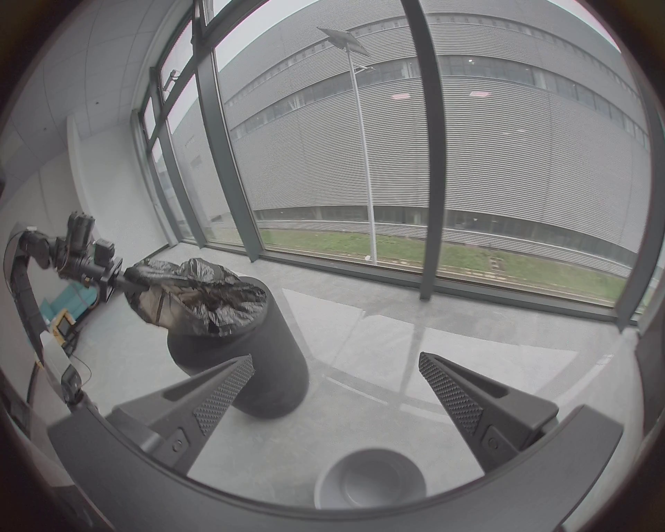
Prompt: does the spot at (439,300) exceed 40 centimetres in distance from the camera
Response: yes

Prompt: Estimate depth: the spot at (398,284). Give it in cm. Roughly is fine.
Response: 96 centimetres

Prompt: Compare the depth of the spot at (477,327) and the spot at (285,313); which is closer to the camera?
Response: the spot at (477,327)

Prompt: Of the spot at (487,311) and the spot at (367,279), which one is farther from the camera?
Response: the spot at (367,279)

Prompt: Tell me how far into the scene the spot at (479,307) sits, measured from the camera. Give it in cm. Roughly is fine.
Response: 70 centimetres

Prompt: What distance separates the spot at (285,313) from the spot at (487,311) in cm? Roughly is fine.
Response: 102 centimetres

